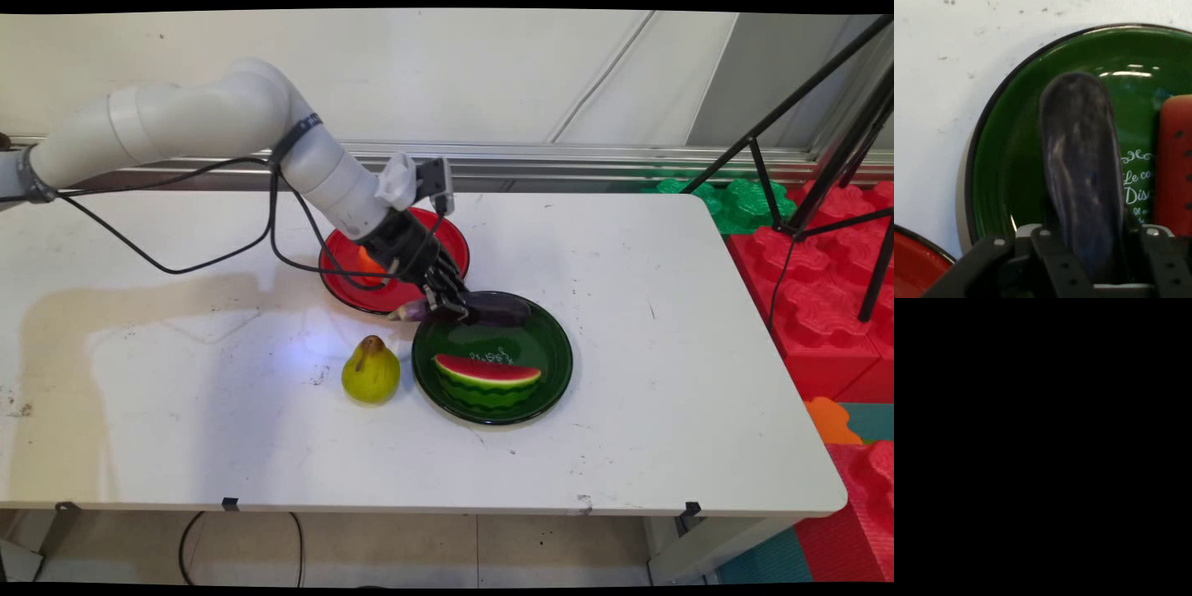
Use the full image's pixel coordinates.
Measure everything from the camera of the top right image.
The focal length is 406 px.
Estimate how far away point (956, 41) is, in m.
0.301
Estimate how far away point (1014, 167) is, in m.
0.261
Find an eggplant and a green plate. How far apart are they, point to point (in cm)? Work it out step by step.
Eggplant: at (1083, 184), depth ≈ 16.1 cm
Green plate: at (1002, 163), depth ≈ 25.6 cm
Difference across the image ≈ 3.4 cm
Depth difference = 25.6 − 16.1 = 9.5 cm
Straight-line distance = √(difference across the image² + depth difference²) = √(3.4² + 9.5²) = 10.1 cm
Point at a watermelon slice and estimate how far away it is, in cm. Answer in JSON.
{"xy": [1190, 163], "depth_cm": 25.1}
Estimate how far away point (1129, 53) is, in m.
0.285
